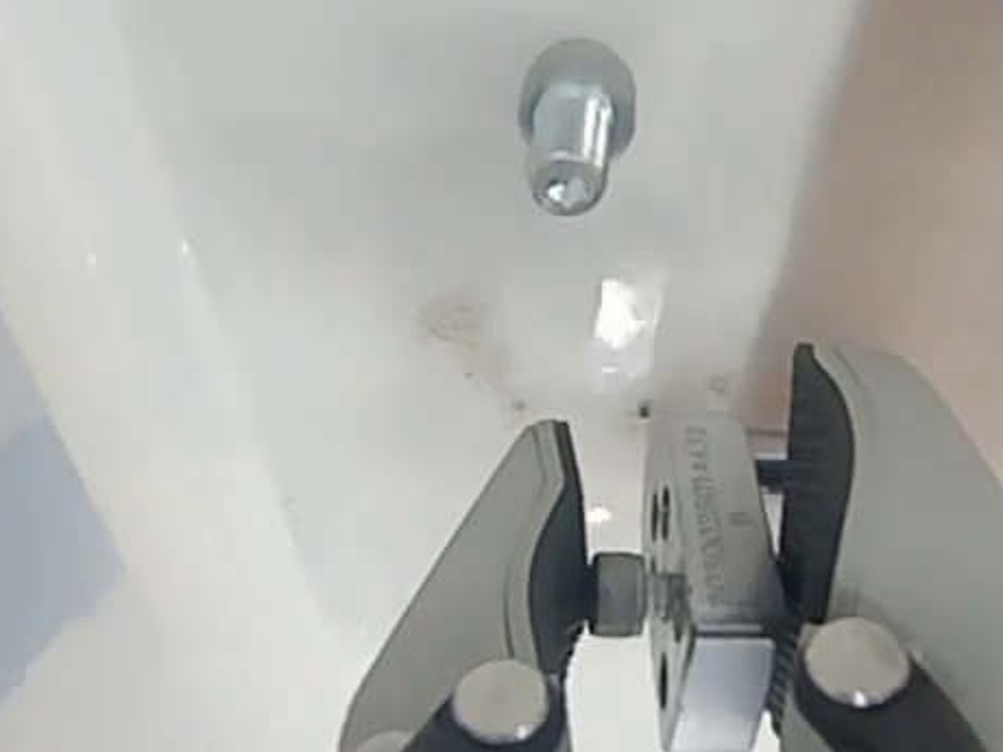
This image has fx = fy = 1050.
Please report the distance between the lens and the small metal block.
A) 0.109m
B) 0.055m
C) 0.434m
D) 0.218m
Answer: A
Can you estimate how long the short bolt is?
Answer: 0.019m
distance camera the short bolt
A) 0.034m
B) 0.062m
C) 0.207m
D) 0.113m
Answer: D
How wide should I open the fingers to get around the short bolt?
Answer: 0.013m
